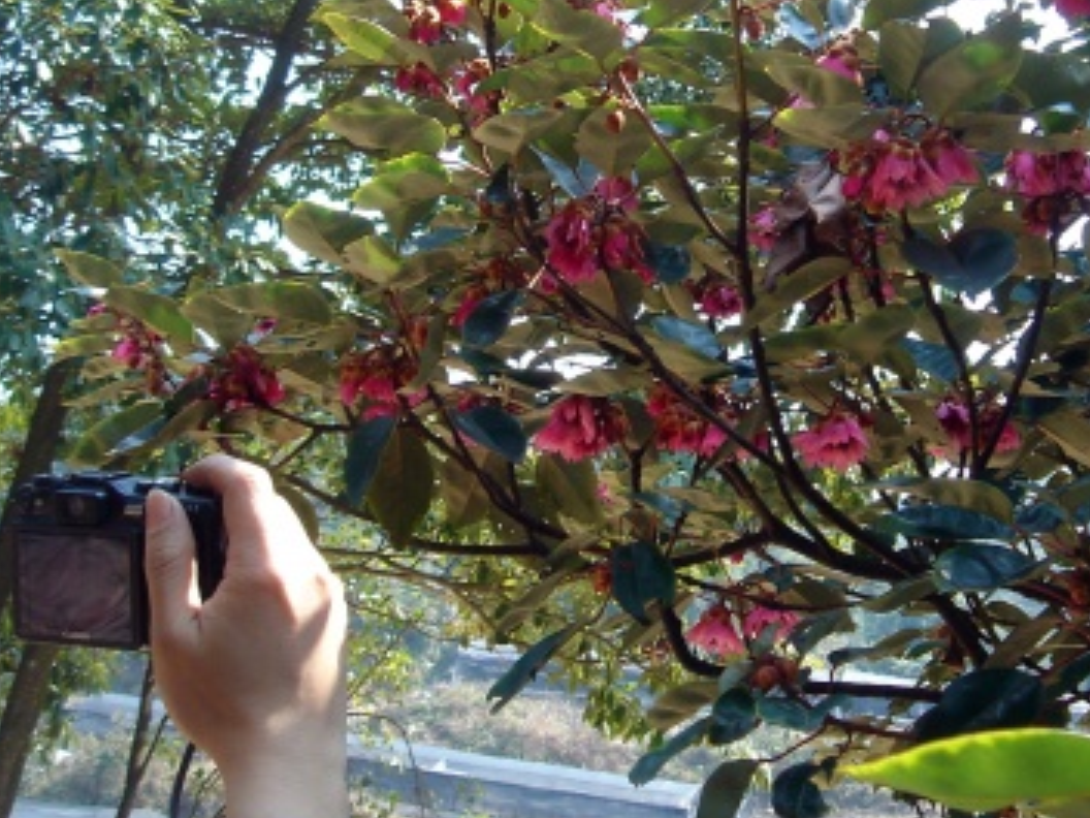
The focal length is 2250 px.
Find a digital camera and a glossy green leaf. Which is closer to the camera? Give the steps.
Digital camera: pixel (97, 556), depth ≈ 89.7 cm
Glossy green leaf: pixel (1038, 779), depth ≈ 55.3 cm
Compare the depths: 55.3 < 89.7
Closer to the camera: glossy green leaf
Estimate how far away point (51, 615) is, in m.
0.932
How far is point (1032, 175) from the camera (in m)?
1.121
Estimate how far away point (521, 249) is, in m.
1.181
